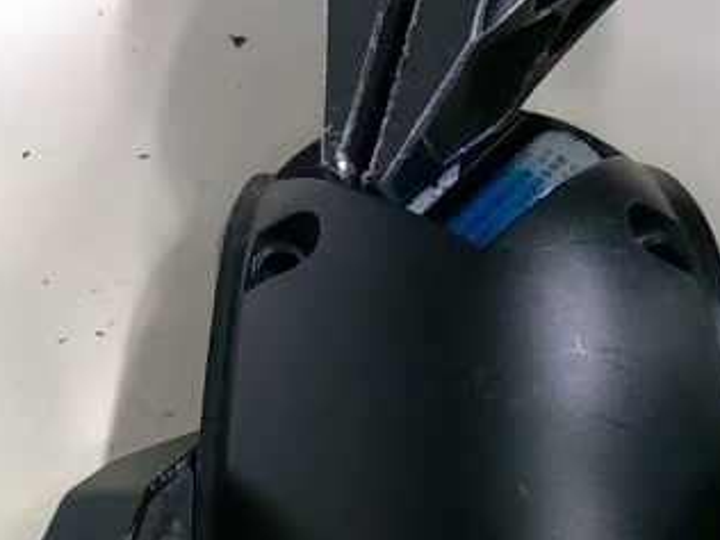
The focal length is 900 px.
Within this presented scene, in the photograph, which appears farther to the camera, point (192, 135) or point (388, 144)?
point (192, 135)

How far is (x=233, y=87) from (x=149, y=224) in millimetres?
29

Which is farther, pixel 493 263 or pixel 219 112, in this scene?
pixel 219 112

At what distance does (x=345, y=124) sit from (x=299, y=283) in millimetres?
17

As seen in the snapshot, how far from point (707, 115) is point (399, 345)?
0.08m

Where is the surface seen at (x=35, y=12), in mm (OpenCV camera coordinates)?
(-56, -44, 163)

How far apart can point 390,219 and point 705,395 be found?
1.41 inches

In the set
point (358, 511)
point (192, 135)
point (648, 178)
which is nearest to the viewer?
point (358, 511)

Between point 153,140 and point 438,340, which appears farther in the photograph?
point 153,140

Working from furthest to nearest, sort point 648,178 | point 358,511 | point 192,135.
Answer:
point 192,135 > point 648,178 > point 358,511

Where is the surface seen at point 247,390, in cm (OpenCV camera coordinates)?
(-1.1, 1.2, 8.8)

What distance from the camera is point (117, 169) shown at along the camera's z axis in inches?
5.53

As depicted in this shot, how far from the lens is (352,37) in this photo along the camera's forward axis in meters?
0.10

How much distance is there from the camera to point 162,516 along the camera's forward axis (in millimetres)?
74

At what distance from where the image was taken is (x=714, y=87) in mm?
145

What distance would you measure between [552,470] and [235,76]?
0.10 metres

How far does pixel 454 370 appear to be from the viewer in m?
0.08

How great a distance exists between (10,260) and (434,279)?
0.07 meters

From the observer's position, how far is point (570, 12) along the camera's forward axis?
9.9 centimetres

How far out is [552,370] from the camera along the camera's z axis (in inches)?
3.34

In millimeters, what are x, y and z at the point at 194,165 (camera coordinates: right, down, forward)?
(-25, -16, 140)

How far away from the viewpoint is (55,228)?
0.13m

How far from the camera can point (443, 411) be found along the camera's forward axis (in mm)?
82
